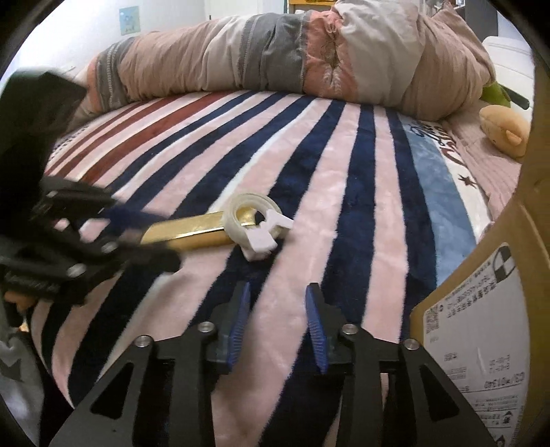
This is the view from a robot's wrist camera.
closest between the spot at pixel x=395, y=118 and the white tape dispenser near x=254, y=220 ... The white tape dispenser near x=254, y=220.
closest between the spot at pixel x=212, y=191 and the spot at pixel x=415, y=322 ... The spot at pixel x=415, y=322.
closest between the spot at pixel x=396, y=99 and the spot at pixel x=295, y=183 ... The spot at pixel x=295, y=183.
